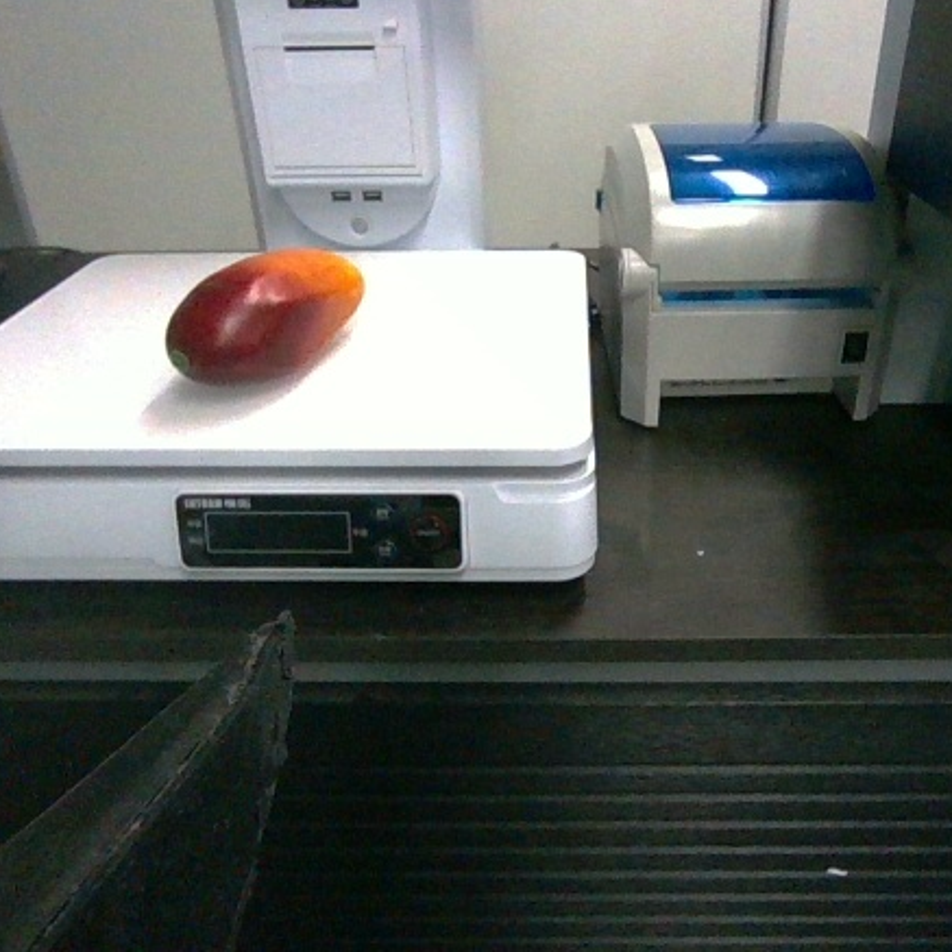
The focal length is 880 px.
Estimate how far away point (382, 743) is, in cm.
43.7
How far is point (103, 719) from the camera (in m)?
0.431
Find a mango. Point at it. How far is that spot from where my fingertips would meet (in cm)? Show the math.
Where the fingertips would meet: at (640, 648), depth ≈ 10.1 cm
Mango: at (264, 314), depth ≈ 41.8 cm
Ahead = object depth - fingertip depth = 41.8 - 10.1 = 31.7 cm
Right of the fingertips ≈ -15.0 cm
Down from the fingertips ≈ -8.7 cm
Total distance = sqrt(ahead^2 + right^2 + down^2) = sqrt(31.7^2 + (-15.0)^2 + (-8.7)^2) = 36.1 cm
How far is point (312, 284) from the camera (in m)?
0.443
